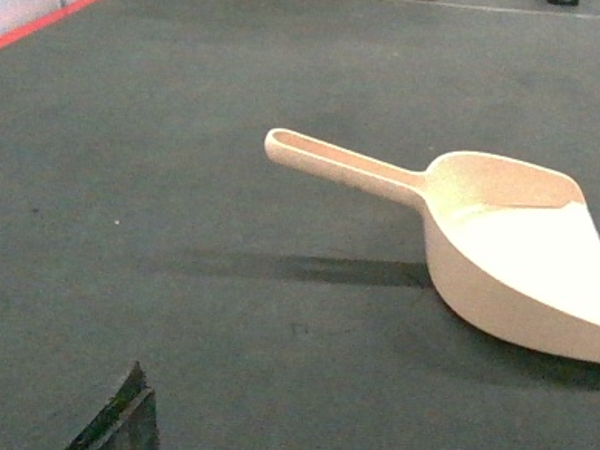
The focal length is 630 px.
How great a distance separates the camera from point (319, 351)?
406 millimetres

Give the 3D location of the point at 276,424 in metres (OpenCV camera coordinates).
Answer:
(-0.013, 0.115, 0.357)

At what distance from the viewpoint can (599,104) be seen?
0.85 meters

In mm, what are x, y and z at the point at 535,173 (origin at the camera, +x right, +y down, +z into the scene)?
(226, -51, 566)

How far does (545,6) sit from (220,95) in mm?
1035

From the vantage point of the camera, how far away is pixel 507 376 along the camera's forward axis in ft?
1.25

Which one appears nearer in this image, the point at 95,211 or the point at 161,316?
the point at 161,316

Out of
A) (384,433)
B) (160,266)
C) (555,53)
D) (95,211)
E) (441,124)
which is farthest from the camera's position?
(555,53)

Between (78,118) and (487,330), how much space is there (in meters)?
0.59

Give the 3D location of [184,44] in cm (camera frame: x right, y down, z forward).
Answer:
(-20.7, -33.3, 114.1)

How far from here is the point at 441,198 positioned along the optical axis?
52.0 centimetres

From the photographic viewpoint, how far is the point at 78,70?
98.7cm

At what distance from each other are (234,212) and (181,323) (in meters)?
0.16

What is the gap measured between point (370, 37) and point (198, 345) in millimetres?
924

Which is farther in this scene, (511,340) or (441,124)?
(441,124)

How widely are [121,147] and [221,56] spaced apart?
0.42 metres

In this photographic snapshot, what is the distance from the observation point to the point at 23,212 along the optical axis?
22.34 inches

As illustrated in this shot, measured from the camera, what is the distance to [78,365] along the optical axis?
15.65 inches

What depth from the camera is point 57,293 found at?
0.46 m

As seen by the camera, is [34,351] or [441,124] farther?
[441,124]

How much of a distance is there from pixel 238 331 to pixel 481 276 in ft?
0.55

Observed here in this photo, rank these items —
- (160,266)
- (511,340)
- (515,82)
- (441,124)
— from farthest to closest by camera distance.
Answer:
(515,82), (441,124), (160,266), (511,340)

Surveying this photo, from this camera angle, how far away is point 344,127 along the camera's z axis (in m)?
0.76
